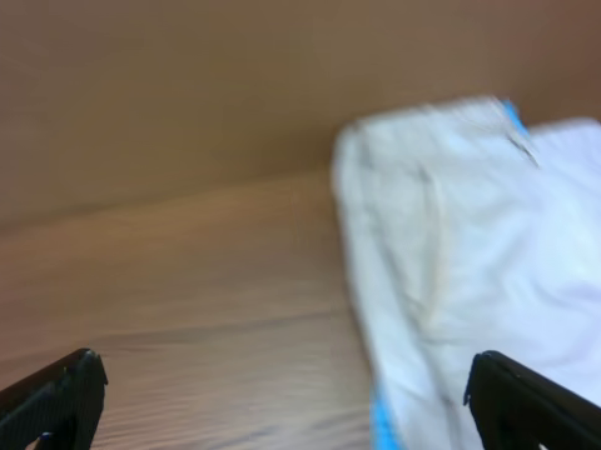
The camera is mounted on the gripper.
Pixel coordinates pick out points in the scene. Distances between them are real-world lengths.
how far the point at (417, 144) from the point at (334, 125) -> Roughly 10.1 cm.
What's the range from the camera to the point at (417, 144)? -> Roughly 35.0 cm.
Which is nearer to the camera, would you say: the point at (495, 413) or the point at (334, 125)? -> The point at (495, 413).
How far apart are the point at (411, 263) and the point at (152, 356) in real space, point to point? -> Roughly 23.5 cm.
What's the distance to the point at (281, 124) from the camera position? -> Roughly 40.2 cm.
